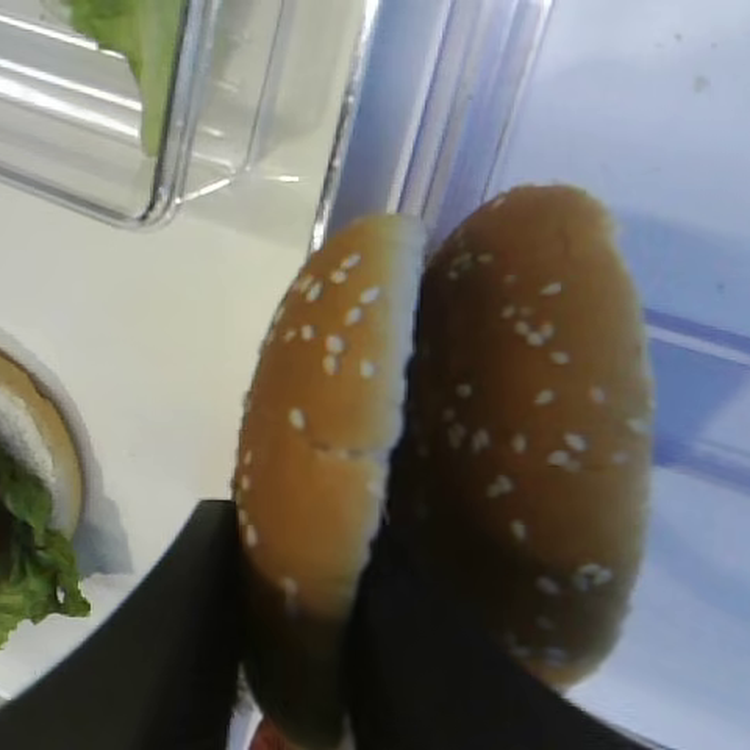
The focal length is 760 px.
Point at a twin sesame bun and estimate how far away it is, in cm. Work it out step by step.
Location: (322, 425)
Edge pixels: (265, 713), (362, 221)
Apparent size = sqrt((362 - 265)^2 + (713 - 221)^2) = 501 px
Actual size ≈ 6.5 cm
Distance from the camera = focal length * actual size / apparent size = 760 * 6.5 / 501 = 9.9 cm
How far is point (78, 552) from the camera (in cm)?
25.8
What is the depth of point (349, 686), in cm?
9.3
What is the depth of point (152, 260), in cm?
21.5
